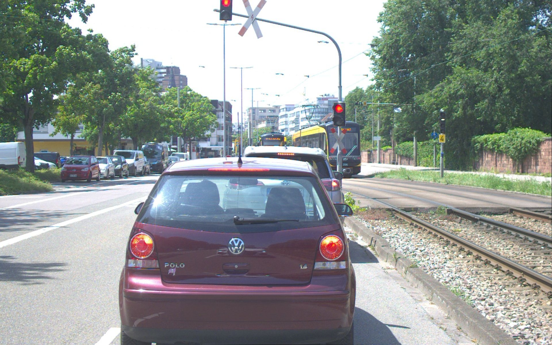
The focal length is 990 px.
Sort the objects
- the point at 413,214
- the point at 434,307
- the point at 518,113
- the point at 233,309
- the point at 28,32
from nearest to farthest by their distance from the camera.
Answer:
the point at 233,309 → the point at 434,307 → the point at 413,214 → the point at 28,32 → the point at 518,113

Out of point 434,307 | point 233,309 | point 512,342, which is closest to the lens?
point 233,309

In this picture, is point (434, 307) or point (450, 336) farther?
point (434, 307)

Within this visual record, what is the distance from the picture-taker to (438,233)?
18863 millimetres

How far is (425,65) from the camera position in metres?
76.5

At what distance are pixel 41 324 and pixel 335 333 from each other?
3330 mm

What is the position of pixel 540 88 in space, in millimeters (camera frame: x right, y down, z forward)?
(18445, -5532, 68233)

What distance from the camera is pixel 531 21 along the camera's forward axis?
70764 mm

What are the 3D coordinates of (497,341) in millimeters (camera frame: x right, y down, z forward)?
(1746, 1342, 7700)

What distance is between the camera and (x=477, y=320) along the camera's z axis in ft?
28.2

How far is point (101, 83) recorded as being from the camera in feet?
210

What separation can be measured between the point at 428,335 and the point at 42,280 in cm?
513

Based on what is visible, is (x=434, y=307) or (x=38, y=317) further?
(x=434, y=307)

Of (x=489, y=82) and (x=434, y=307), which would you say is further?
(x=489, y=82)

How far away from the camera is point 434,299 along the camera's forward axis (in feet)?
34.6

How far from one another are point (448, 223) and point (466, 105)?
49.3 meters

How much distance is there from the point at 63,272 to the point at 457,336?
5.74 metres

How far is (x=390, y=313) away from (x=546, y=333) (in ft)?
5.29

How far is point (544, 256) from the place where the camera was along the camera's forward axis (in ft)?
49.6

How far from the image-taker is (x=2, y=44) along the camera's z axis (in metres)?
43.9

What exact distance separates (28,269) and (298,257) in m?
7.07

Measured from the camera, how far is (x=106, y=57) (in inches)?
2018

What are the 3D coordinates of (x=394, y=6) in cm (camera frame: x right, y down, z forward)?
(952, -1272, 7768)
